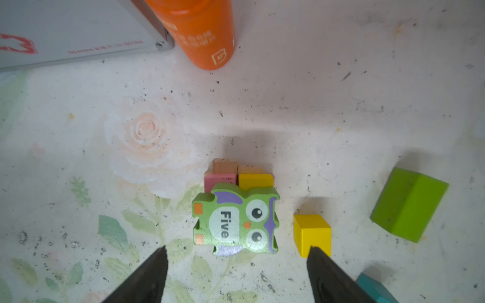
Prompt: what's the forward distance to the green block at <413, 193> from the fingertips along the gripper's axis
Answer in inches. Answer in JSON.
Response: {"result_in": 2.6}

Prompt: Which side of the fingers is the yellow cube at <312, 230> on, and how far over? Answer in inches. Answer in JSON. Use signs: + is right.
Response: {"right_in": 3.0}

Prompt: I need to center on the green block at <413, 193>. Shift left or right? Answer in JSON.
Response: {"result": "right"}

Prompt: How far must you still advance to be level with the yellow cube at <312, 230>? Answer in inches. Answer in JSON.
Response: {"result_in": 2.3}

